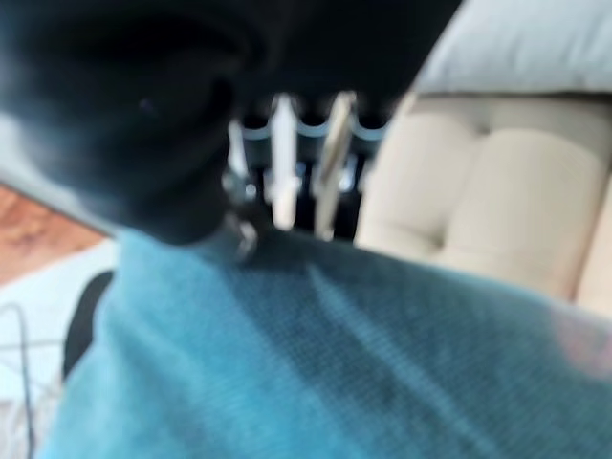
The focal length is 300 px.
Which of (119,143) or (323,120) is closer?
(119,143)

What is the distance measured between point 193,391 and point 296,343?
3.2 centimetres

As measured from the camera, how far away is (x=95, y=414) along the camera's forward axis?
92 mm

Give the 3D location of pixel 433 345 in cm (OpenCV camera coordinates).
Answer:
(3.7, 2.7, 7.9)

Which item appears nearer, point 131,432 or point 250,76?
point 250,76

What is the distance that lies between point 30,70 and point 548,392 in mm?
121

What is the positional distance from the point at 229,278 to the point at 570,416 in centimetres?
9.5

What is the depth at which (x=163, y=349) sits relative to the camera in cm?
8.9

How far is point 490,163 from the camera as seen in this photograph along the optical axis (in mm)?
425

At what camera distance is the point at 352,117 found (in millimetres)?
93

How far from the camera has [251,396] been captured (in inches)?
3.12

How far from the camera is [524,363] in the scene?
78 millimetres

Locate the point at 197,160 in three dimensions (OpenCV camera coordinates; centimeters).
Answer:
(-1.8, -1.6, 5.9)

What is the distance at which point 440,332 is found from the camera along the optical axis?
0.08 metres

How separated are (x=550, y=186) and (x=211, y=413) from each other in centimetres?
47.7

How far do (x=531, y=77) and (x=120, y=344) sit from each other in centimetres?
53.4

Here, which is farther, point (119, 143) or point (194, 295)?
point (194, 295)

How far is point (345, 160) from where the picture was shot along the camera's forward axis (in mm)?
111

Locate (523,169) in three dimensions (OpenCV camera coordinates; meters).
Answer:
(0.307, -0.098, 0.400)

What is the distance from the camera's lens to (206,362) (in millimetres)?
85

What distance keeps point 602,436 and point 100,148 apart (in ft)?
0.41
